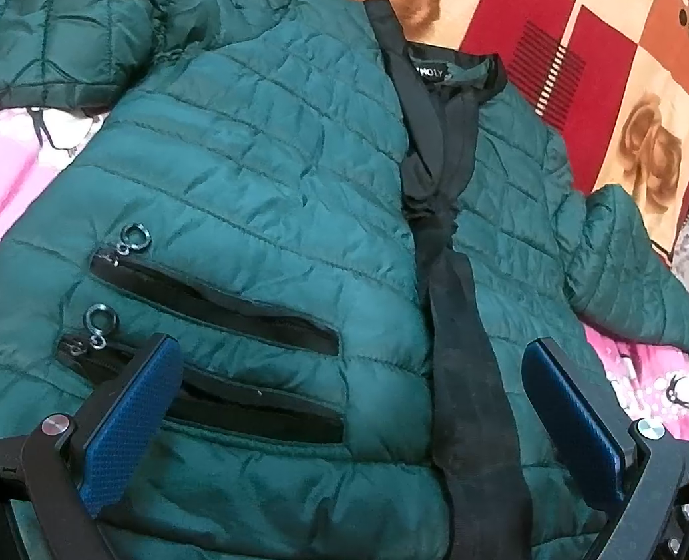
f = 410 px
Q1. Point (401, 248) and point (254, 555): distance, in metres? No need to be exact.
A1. 0.19 metres

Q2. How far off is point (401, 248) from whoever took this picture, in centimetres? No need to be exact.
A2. Point (401, 248) sits about 25 centimetres away.

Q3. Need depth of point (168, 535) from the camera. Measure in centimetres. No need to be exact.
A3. Roughly 10 centimetres from the viewpoint.

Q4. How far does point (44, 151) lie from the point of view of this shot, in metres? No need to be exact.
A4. Looks like 0.17 metres.

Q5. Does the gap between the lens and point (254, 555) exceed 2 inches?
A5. yes

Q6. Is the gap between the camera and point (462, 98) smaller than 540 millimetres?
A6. yes

